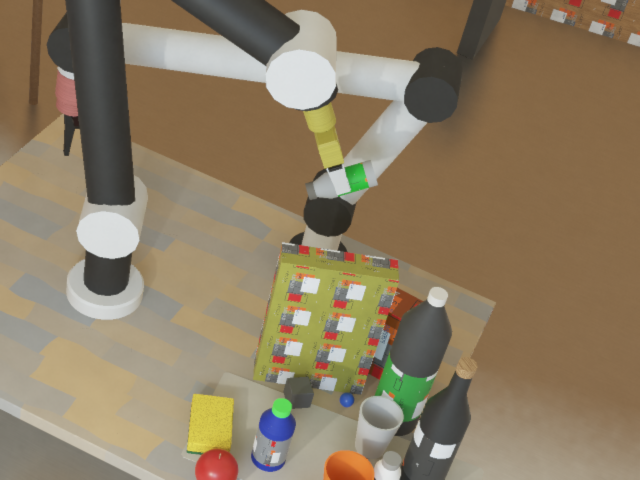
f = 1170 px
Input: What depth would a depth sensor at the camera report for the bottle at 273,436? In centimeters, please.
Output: 188 cm.
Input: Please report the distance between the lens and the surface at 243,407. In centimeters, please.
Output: 203 cm.
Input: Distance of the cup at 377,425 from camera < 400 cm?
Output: Yes.
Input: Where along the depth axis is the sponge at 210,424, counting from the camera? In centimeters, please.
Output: 196 cm.
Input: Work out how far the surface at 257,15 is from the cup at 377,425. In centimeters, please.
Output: 74 cm.
